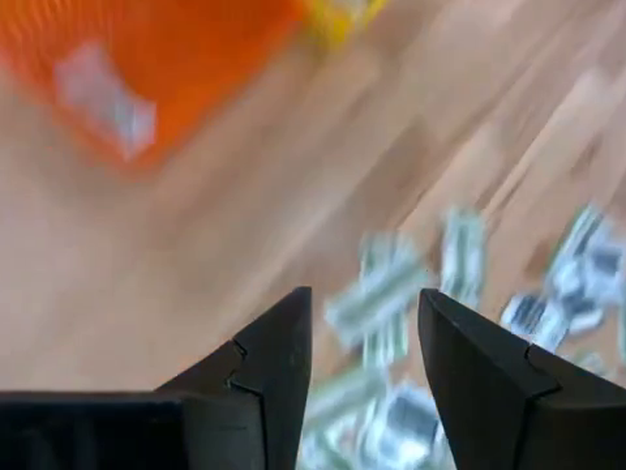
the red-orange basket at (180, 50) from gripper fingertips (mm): 242
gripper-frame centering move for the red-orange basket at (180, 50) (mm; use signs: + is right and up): -106, 77
